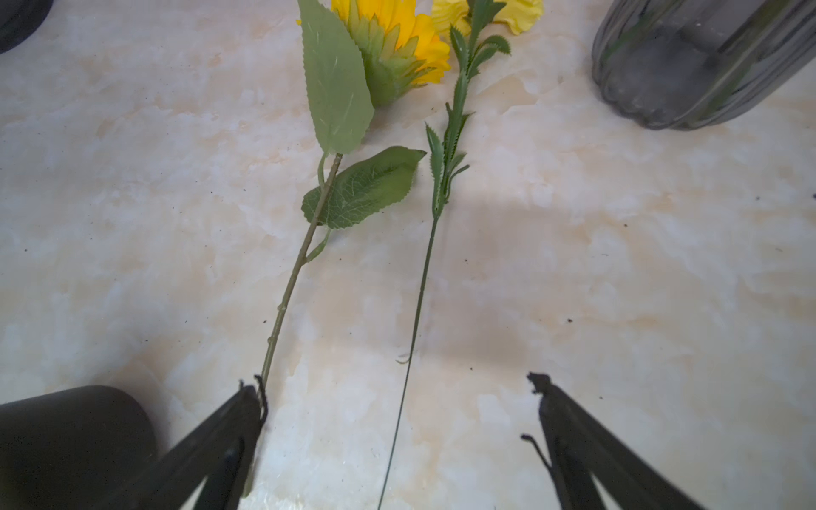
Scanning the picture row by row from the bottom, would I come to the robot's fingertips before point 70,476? No.
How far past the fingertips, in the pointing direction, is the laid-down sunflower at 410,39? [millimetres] 146 mm.
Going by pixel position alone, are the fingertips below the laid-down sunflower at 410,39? Yes.
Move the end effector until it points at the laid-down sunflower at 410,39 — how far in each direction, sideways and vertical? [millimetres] Right 5 mm; up 115 mm.
